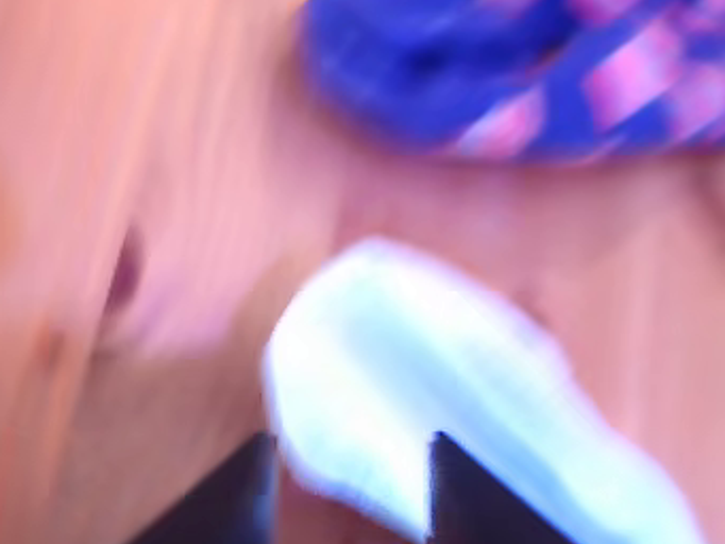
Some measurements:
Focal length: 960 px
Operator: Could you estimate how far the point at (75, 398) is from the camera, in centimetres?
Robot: approximately 17.8 centimetres
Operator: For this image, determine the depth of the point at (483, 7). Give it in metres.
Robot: approximately 0.206 metres
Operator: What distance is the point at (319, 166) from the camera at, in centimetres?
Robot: approximately 21.6 centimetres
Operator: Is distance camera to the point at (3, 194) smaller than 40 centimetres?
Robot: yep
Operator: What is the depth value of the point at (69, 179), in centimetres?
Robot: approximately 18.7 centimetres
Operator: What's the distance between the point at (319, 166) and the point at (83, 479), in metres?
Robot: approximately 0.084 metres
